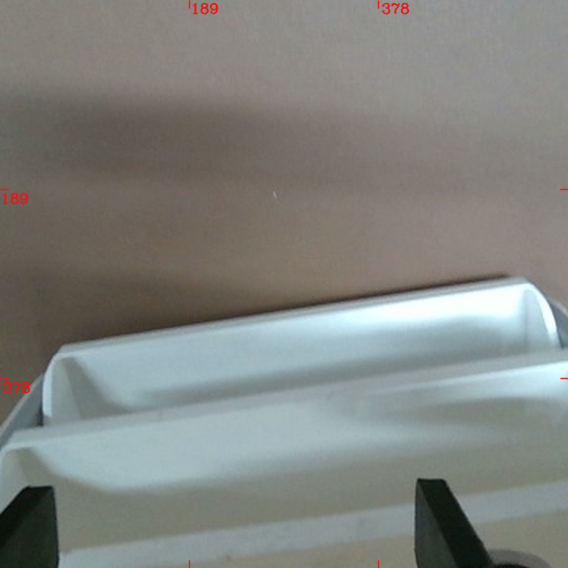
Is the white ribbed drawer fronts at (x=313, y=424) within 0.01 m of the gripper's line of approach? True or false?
False
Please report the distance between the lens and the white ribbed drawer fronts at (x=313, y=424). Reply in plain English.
In this image, the depth of the white ribbed drawer fronts at (x=313, y=424) is roughly 0.253 m.
